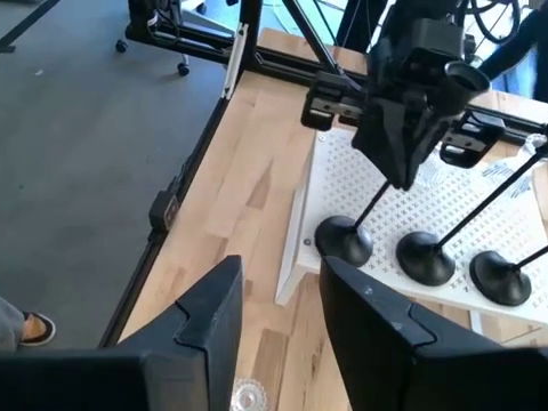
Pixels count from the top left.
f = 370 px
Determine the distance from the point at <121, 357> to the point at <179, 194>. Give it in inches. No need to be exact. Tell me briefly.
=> A straight line from the point at <121, 357> to the point at <179, 194> would be 24in long.
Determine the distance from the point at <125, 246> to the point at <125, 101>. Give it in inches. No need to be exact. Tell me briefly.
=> A straight line from the point at <125, 246> to the point at <125, 101> would be 33in long.
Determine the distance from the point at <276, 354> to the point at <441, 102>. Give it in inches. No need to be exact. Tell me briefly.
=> A straight line from the point at <276, 354> to the point at <441, 102> would be 15in long.
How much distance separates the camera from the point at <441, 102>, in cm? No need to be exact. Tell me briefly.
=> Along the camera's viewing axis, the point at <441, 102> is 27cm out.
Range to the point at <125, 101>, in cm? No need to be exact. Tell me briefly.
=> From where the picture was taken, the point at <125, 101> is about 189cm away.
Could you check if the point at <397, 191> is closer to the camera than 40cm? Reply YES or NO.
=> NO
